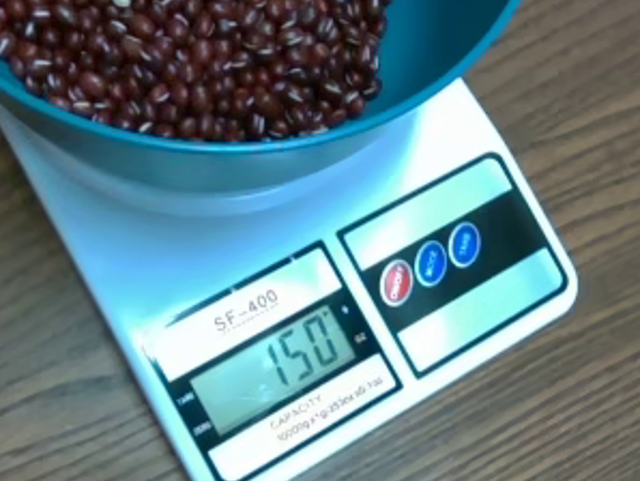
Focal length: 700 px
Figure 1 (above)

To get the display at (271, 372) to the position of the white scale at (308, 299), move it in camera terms 12 mm to the right, 23 mm up and 5 mm forward.
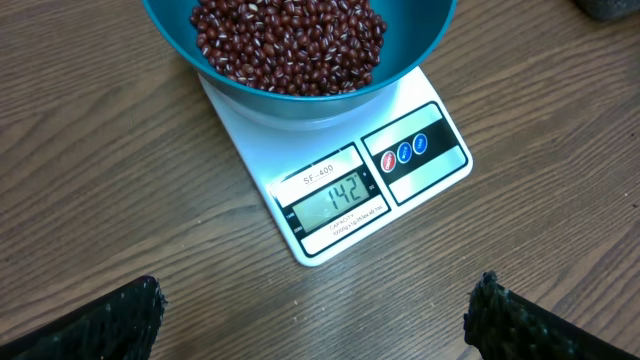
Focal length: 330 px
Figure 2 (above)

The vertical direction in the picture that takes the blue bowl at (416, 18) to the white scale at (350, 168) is down.
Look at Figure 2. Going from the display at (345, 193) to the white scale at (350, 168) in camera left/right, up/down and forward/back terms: 4 mm to the right, 17 mm up and 3 mm forward.
